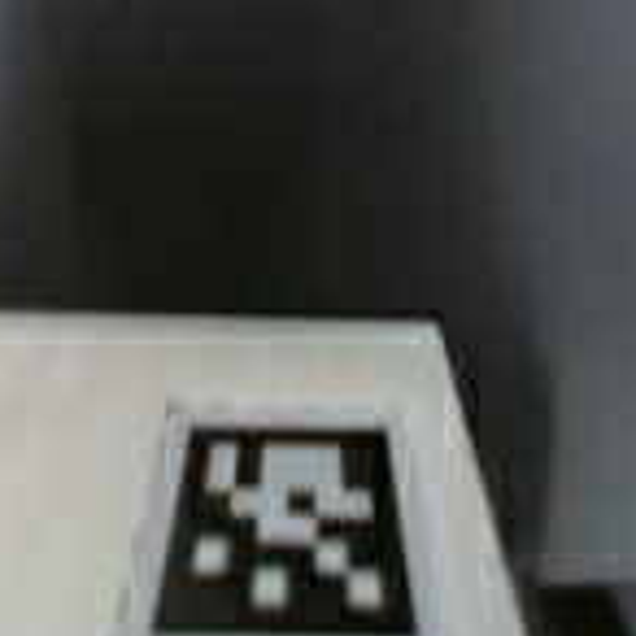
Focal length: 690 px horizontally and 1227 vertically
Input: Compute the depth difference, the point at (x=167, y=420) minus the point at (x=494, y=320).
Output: -0.8 inches.
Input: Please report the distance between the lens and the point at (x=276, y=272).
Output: 3.4 inches.
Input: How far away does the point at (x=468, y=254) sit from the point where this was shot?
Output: 3.4 inches.
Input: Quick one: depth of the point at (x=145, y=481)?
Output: 2.4 inches.
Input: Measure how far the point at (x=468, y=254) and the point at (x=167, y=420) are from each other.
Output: 1.5 inches.
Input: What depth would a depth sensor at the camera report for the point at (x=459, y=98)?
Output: 3.2 inches.
